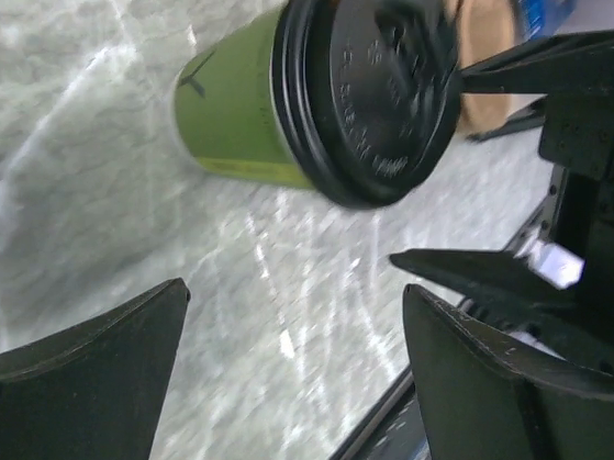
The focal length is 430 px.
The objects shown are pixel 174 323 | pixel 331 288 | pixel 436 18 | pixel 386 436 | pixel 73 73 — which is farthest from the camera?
pixel 386 436

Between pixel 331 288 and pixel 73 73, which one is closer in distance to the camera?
pixel 73 73

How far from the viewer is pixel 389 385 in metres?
0.389

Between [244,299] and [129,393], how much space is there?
158 mm

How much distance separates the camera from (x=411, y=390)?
421mm

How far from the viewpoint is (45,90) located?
0.177 metres

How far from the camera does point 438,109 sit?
0.171 m

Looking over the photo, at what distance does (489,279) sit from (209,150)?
0.150m

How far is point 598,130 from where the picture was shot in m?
0.187

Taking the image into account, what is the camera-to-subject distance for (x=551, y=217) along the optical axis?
8.97 inches

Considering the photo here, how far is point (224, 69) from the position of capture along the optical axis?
0.171m

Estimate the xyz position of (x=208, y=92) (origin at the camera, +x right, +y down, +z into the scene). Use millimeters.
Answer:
(-42, -58, 183)

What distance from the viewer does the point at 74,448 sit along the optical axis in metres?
0.080

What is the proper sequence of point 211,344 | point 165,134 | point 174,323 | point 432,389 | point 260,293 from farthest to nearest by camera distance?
point 260,293, point 211,344, point 165,134, point 174,323, point 432,389

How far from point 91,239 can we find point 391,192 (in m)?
0.135

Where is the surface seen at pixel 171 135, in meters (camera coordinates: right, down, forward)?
(-0.069, -0.048, 0.219)

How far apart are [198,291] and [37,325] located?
0.257 feet

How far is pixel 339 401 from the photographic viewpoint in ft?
1.109

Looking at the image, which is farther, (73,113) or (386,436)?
(386,436)

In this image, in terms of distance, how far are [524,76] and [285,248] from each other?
0.549 feet

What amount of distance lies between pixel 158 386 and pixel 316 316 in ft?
0.634

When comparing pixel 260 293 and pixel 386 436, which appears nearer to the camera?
pixel 260 293

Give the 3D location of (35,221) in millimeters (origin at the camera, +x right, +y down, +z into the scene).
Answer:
(-113, -4, 178)
